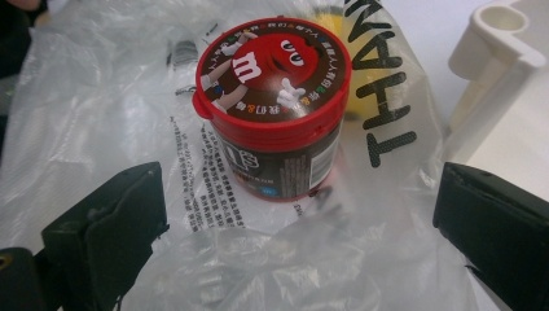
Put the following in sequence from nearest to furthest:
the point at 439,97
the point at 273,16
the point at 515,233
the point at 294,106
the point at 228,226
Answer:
the point at 515,233 → the point at 294,106 → the point at 228,226 → the point at 439,97 → the point at 273,16

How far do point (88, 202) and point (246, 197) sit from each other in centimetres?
10.7

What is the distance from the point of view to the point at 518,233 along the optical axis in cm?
6.2

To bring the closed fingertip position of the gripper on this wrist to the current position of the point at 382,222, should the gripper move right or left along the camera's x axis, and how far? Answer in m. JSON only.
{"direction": "right", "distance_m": 0.041}

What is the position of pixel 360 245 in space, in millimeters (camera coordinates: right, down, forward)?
(39, 41, 128)

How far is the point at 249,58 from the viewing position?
11.4 cm

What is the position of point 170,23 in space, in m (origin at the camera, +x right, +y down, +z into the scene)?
(-0.079, -0.100, 0.213)

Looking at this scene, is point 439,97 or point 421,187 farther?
point 439,97

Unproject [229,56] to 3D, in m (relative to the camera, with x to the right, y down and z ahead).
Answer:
(-0.018, -0.041, 0.117)

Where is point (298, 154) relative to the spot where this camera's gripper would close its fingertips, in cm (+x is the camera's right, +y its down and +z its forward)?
(0.1, -0.7, 0.4)

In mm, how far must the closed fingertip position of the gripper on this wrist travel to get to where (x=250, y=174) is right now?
31

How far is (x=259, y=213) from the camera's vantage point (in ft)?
0.522

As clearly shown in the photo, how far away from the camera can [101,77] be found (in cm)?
15.4

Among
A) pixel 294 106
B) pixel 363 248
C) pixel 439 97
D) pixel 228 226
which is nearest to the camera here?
pixel 294 106

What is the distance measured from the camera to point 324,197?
0.522 ft

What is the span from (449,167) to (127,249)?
0.088 metres

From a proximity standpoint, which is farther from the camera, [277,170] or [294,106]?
[277,170]

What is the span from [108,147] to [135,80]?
9.8 cm

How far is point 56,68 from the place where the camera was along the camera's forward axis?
149 millimetres

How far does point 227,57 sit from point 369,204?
0.097 meters

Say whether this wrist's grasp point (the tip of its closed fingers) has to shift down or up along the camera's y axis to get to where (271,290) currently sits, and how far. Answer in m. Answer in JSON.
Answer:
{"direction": "down", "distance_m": 0.046}

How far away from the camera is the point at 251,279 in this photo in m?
0.112

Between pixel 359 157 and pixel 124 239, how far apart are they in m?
0.122

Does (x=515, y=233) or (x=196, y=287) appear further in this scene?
(x=196, y=287)

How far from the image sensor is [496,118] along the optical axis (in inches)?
4.54

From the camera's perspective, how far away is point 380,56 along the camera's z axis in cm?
14.8

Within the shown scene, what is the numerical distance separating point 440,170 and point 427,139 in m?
0.016
